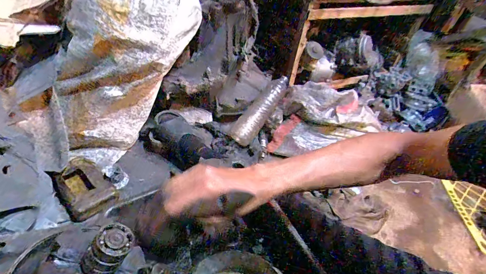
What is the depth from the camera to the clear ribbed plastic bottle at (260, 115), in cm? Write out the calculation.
Edges: (287, 77), (235, 141)
Actual size across the view ~ 31.4 cm
Apparent size = sqrt((287 - 235)**2 + (141 - 77)**2) = 82 px
Focal length ~ 270 px
Depth = focal length * actual size / apparent size = 270 * 31.4 / 82 = 103.4 cm
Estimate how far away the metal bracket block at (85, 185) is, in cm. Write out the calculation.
Edges: (69, 161), (99, 211)
Actual size across the view ~ 17.6 cm
Apparent size = sqrt((99 - 69)**2 + (211 - 161)**2) = 58 px
Depth = focal length * actual size / apparent size = 270 * 17.6 / 58 = 81.9 cm
